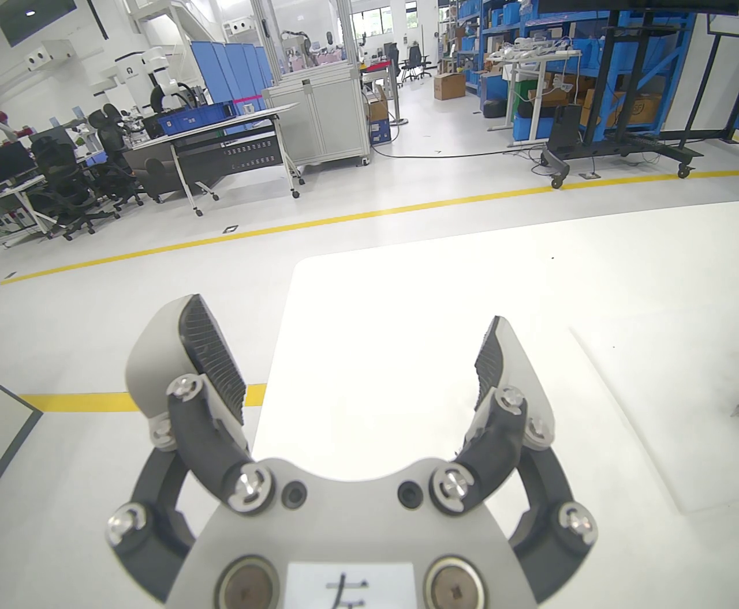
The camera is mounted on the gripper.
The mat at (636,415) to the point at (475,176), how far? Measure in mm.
~2407 millimeters
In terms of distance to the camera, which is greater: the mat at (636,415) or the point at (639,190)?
The more distant is the point at (639,190).
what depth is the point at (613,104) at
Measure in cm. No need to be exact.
200 centimeters or so.
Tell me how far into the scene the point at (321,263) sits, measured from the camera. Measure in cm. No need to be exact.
About 49 centimeters.
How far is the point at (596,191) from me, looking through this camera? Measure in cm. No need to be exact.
177 centimeters, roughly.
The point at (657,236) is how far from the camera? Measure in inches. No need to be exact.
I'd estimate 16 inches.
